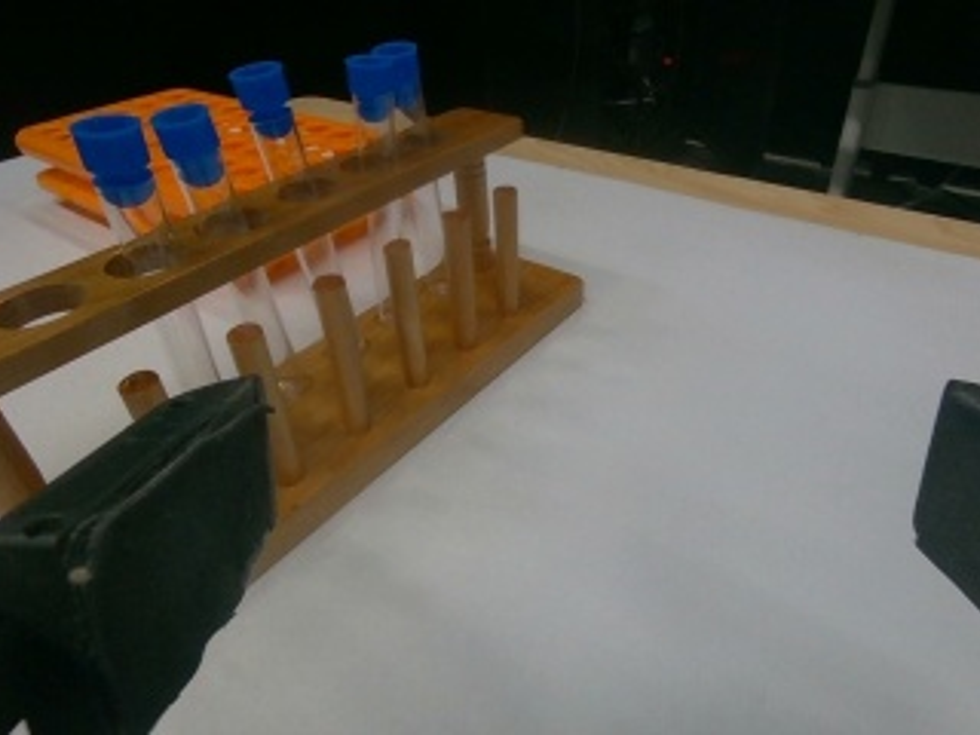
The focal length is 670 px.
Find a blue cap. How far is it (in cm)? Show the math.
Position in the image: (182, 124)
Edges: (176, 105), (207, 184)
Size in pixels = sqrt((207 - 176)^2 + (184 - 105)^2) = 85 px
Physical size: about 2.2 cm
Depth = focal length * physical size / size in pixels = 670 * 2.2 / 85 = 17.3 cm
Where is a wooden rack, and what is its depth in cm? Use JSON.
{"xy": [384, 390], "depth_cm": 25.2}
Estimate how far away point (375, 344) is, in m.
0.278
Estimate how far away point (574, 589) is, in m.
0.198
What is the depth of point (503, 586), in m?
0.199
